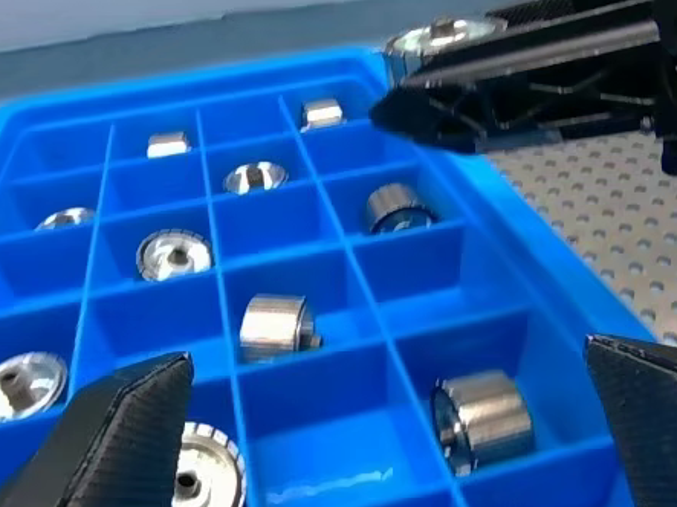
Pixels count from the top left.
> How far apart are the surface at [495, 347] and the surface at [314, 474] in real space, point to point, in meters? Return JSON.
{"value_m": 0.08}
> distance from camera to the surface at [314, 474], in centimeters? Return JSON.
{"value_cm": 21}
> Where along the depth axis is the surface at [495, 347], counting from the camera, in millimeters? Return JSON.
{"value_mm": 220}
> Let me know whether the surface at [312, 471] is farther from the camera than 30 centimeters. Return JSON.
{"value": false}
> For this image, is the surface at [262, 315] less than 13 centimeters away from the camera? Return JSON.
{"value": false}
